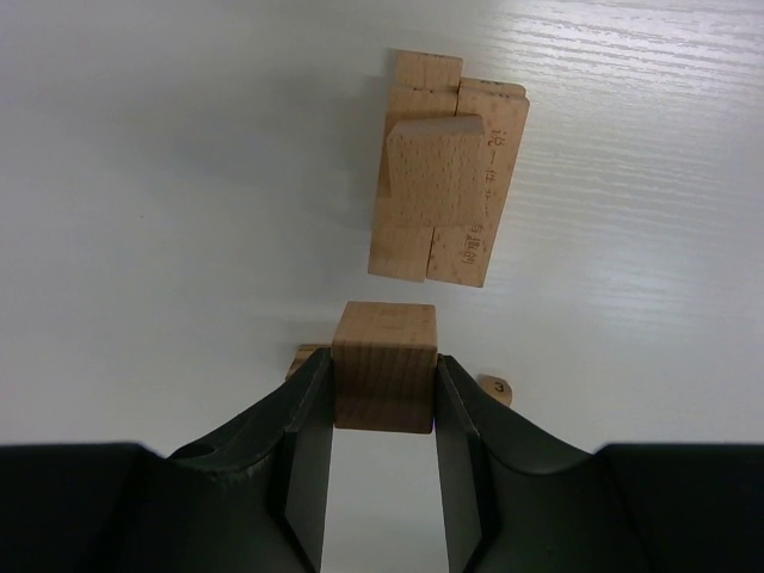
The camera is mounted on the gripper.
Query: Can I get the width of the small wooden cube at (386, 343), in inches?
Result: 1.1in
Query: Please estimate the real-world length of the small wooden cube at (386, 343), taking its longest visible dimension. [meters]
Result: 0.039m
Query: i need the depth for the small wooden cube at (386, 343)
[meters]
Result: 0.128m
